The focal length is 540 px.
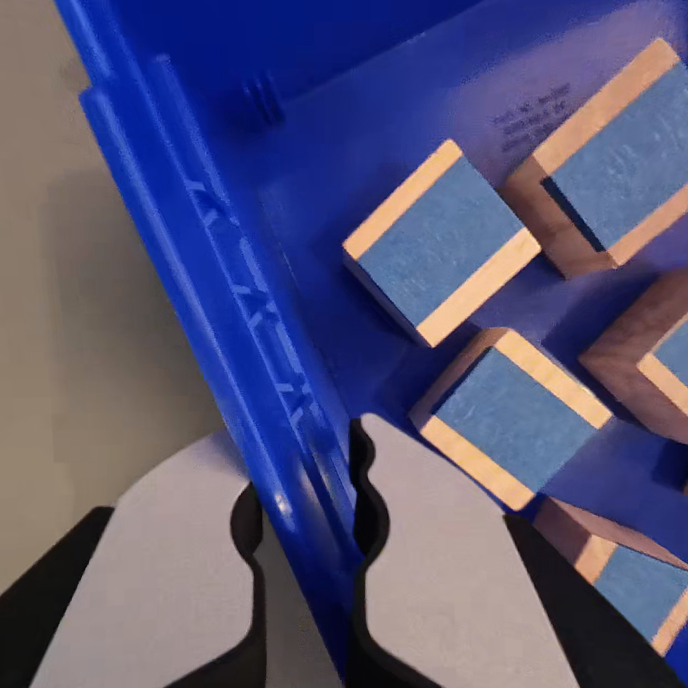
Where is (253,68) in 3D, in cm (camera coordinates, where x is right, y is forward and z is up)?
(-2.7, 16.9, 7.4)

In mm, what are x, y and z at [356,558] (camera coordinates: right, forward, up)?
(3, 124, -53)

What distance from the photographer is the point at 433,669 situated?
0.062m

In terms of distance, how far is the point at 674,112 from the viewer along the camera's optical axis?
0.153 m

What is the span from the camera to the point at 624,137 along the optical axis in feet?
0.503

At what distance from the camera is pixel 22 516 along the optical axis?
0.200 m

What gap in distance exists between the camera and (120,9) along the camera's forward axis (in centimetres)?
12.9

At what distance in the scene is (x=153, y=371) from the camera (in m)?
0.199

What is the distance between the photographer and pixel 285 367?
135mm

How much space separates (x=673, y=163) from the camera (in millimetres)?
153

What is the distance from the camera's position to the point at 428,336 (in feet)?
0.506

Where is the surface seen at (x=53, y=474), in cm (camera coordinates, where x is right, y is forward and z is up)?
(-11.6, 20.0, -5.3)
